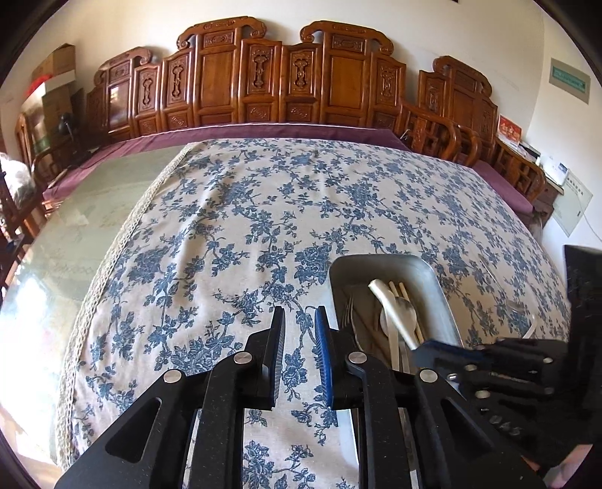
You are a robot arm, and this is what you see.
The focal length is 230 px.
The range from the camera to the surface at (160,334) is 21.2 centimetres.
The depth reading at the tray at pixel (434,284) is 22.3 centimetres.
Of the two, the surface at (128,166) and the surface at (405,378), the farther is the surface at (128,166).
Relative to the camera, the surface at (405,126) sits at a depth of 103.6 centimetres.
